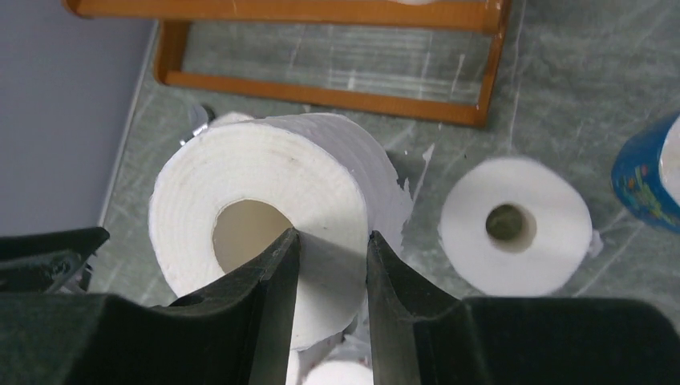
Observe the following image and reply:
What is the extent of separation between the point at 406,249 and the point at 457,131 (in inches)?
5.96

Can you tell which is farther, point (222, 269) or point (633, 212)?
point (633, 212)

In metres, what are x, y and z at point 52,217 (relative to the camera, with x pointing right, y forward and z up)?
(-0.503, 0.589, -0.046)

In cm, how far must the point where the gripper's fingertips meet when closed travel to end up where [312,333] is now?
4.4

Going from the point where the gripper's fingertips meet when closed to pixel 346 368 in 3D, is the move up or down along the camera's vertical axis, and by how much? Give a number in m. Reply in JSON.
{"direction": "down", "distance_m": 0.145}

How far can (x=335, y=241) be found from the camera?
13.9 centimetres

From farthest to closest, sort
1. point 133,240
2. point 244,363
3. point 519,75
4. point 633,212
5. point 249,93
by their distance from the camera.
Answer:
point 133,240, point 249,93, point 519,75, point 633,212, point 244,363

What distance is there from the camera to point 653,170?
0.853 feet

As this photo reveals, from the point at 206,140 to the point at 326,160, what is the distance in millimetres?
50

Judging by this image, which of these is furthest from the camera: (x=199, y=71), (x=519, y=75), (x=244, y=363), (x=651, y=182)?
(x=199, y=71)

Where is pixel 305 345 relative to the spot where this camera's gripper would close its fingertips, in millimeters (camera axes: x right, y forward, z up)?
(-12, 4, -49)

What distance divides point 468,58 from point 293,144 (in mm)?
343

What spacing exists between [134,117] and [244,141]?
0.584 m

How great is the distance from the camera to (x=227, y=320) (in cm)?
5.3

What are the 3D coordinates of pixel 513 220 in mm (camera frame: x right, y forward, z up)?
(138, 286, -24)

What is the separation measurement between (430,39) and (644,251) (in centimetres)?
31.8

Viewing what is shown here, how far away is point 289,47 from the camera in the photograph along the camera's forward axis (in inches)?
19.36

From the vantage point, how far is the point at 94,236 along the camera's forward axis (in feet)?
1.001

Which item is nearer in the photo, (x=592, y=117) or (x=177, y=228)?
(x=177, y=228)

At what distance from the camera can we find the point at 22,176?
0.533 metres

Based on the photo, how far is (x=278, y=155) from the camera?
13.5 centimetres

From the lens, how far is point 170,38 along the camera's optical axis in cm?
53.6

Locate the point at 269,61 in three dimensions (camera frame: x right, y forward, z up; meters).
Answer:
(-0.111, 0.502, 0.187)

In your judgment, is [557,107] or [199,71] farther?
[199,71]

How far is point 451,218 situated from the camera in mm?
293

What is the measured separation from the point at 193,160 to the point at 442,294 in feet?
0.368

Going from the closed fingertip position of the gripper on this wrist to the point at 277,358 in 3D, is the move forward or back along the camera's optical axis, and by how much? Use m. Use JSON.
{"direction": "back", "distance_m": 0.060}
